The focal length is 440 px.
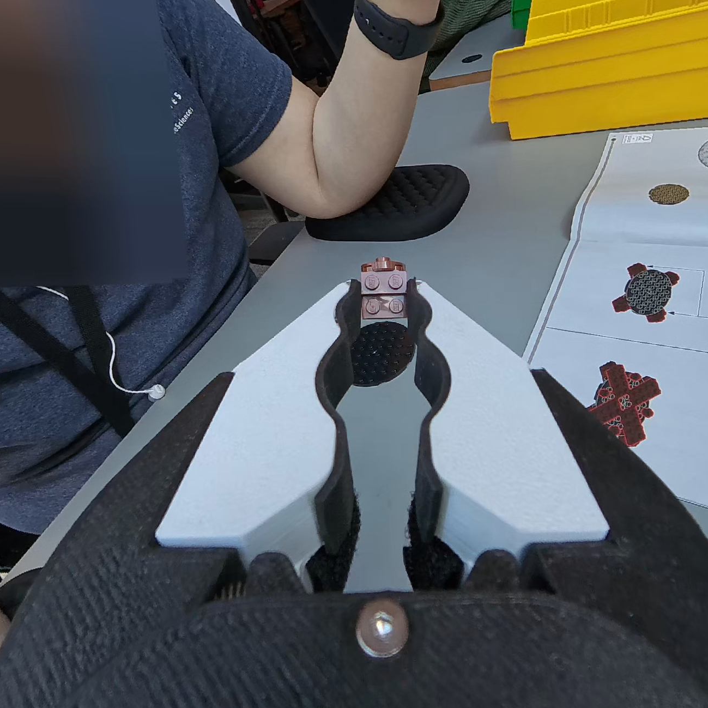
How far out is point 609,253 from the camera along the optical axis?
0.319 meters

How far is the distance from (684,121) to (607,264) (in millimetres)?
235

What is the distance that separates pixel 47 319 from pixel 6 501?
0.639 ft

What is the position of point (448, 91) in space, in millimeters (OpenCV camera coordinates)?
(157, -431, 672)

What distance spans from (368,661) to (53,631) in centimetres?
3.9

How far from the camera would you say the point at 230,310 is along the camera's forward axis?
46.7 cm

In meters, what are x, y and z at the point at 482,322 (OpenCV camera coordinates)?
(0.099, -0.026, 0.324)

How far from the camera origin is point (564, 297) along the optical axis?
309 millimetres

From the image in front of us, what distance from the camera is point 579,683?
47 millimetres

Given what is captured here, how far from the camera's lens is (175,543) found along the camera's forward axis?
0.068 meters

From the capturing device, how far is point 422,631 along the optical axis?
0.052 meters

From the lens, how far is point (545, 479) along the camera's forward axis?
7.1 centimetres

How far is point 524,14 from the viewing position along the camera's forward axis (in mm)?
639

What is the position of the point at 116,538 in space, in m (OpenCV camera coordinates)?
(-0.034, 0.026, 0.069)

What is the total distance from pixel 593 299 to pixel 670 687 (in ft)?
0.977

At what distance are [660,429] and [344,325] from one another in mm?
207

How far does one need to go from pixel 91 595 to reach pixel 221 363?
13.88 inches

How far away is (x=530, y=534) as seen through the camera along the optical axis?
64mm
